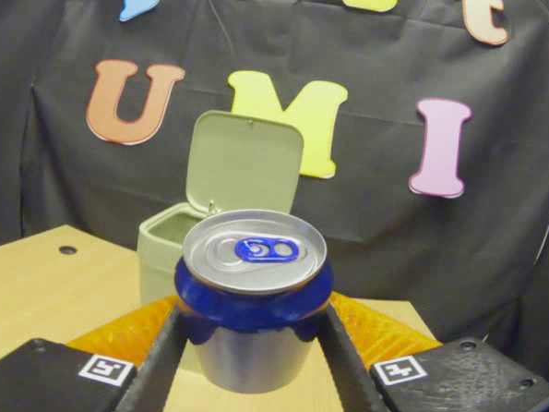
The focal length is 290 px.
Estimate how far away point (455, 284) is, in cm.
67.8
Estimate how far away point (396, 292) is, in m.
0.746
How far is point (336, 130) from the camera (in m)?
0.805
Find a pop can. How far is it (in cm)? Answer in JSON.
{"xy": [255, 276], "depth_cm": 9.5}
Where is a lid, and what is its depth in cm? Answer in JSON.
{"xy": [246, 149], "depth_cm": 50.6}
